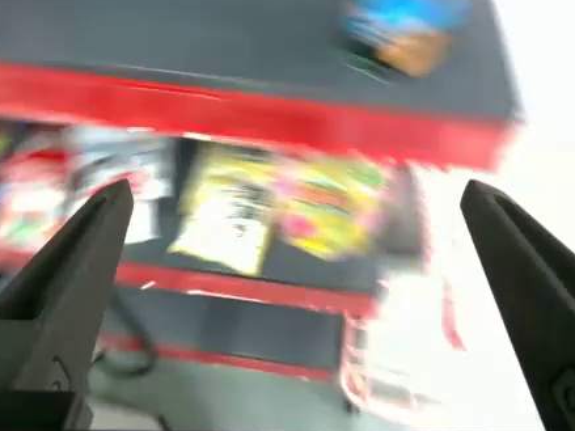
Question: Need to know the nearer one: pixel (186, 42) or the dark can at (408, 21).
A. the dark can at (408, 21)
B. pixel (186, 42)
Answer: A

Question: Tell me the distance from the viewpoint to pixel (135, 309).
A. 50.4 cm
B. 102.6 cm
C. 24.7 cm
Answer: B

Question: How far into the scene is pixel (325, 235), counting from the camera?
A. 65.5 cm
B. 110.0 cm
Answer: A

Question: what is distance of pixel (22, 370) to the camera
A. 6.3 cm
B. 2.9 cm
Answer: A

Question: Is pixel (278, 43) further back in the scene than pixel (152, 325)?
A. No
B. Yes
Answer: A

Question: Compute the depth of pixel (248, 383) in camera coordinates.
A. 107.3 cm
B. 65.5 cm
C. 24.4 cm
D. 40.0 cm
Answer: A

